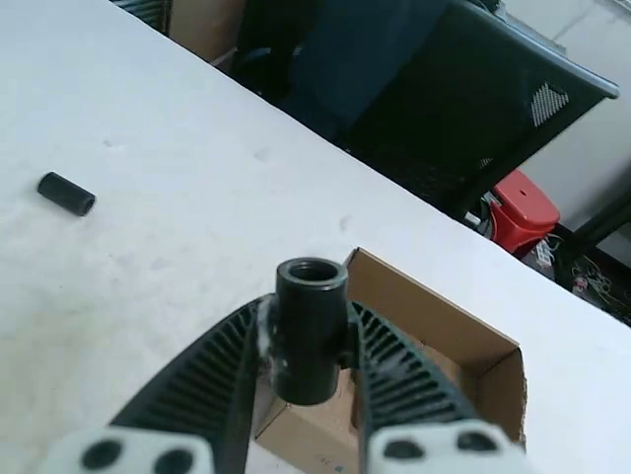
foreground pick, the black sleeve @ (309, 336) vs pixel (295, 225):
the black sleeve @ (309, 336)
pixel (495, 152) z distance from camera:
71.6 cm
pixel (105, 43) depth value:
48.3 cm
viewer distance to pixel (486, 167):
74.7 cm
